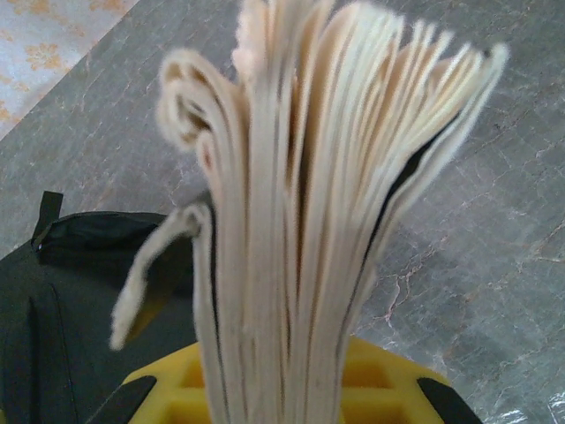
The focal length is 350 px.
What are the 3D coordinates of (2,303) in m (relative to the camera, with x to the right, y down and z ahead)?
(-0.289, 0.096, 0.348)

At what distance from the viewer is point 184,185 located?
426 millimetres

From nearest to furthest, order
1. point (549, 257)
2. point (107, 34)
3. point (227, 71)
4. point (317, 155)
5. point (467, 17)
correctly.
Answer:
point (317, 155) < point (549, 257) < point (467, 17) < point (227, 71) < point (107, 34)

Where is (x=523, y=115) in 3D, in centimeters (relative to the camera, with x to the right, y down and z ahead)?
(20.0, -7.9, 28.7)

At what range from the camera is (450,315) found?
28.6 centimetres

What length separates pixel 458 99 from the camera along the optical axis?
0.204 ft

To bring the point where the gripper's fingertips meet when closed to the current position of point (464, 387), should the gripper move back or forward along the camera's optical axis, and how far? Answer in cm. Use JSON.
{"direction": "forward", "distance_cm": 18.0}

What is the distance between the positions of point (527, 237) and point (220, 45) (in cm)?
39.9

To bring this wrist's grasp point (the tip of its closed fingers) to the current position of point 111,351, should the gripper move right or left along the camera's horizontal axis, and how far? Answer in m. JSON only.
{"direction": "left", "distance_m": 0.162}

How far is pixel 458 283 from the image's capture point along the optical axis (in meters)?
0.287

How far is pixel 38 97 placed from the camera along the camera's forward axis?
1.940 feet

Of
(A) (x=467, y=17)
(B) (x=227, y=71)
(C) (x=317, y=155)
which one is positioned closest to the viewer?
(C) (x=317, y=155)

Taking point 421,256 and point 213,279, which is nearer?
point 213,279

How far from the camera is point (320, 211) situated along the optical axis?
5.9 cm

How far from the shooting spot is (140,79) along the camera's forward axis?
492 millimetres

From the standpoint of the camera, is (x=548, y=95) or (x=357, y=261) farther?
(x=548, y=95)

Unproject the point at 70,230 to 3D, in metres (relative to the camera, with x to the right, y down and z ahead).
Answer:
(-0.224, 0.023, 0.355)

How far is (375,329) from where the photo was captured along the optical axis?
0.307 metres

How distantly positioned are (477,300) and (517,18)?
0.815 ft

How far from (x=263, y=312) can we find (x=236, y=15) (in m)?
0.465

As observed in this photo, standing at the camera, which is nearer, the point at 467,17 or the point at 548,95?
the point at 548,95

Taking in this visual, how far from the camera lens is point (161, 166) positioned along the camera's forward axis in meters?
0.447

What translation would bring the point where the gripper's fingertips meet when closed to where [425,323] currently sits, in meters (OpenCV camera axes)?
(0.118, 0.062, 0.199)

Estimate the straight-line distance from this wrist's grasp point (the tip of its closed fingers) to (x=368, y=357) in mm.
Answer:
28

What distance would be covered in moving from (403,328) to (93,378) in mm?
285

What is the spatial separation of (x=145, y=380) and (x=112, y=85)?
0.556m

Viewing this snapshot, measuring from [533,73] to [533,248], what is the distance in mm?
148
